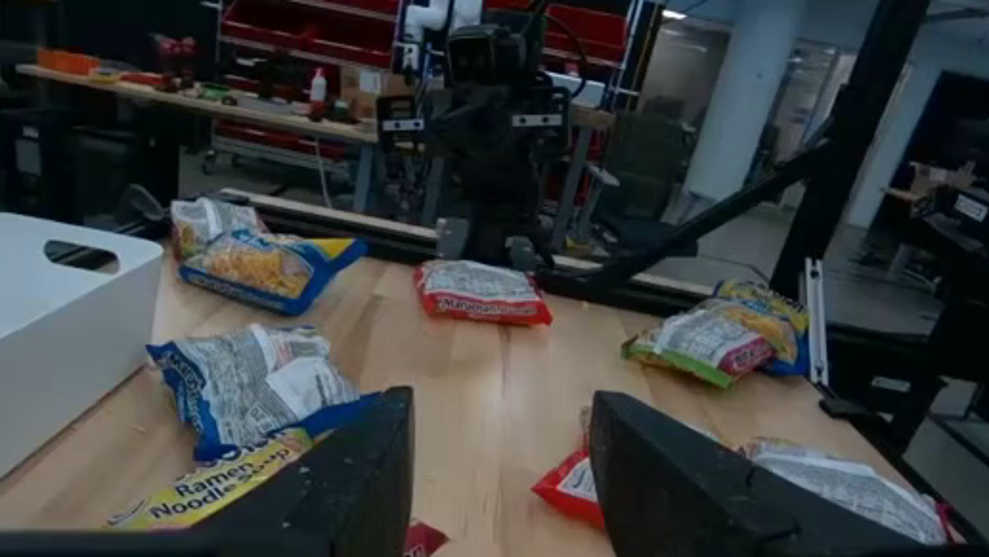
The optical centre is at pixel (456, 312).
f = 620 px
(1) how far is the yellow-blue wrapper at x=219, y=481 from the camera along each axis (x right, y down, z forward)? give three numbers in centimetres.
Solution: (-11.0, 7.8, 28.7)
